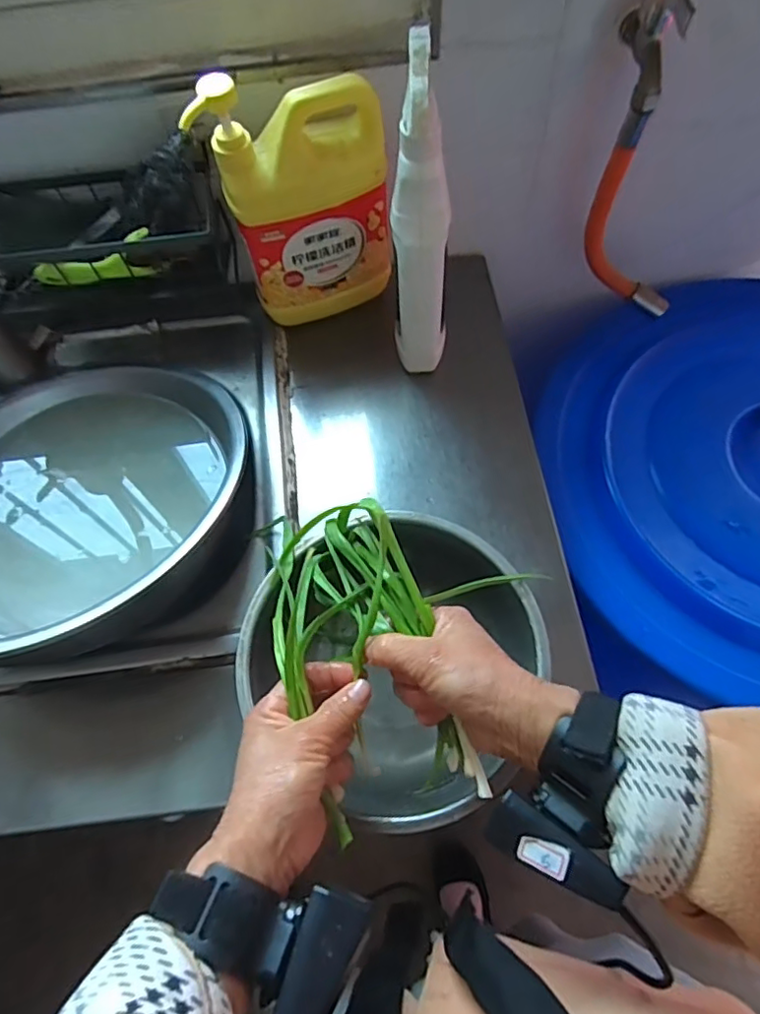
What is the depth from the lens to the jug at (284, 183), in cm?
54.3
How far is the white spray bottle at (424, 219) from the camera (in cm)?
51.4
